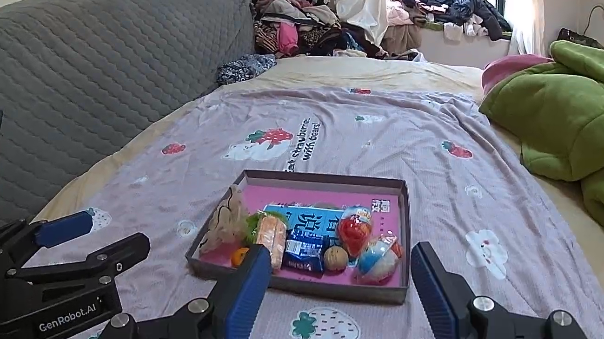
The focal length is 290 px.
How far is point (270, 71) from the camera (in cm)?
139.9
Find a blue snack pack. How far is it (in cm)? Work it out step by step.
Pixel: (305, 247)
Edges: (285, 247), (323, 254)
Apparent span = √((323 − 285)² + (254 − 247)²) = 39 px
Actual span ≈ 5.0 cm
Depth = focal length × actual span ÷ apparent span = 290 × 5.0 ÷ 39 = 37.2 cm
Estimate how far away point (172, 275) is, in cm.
33.6
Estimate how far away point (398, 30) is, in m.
2.379
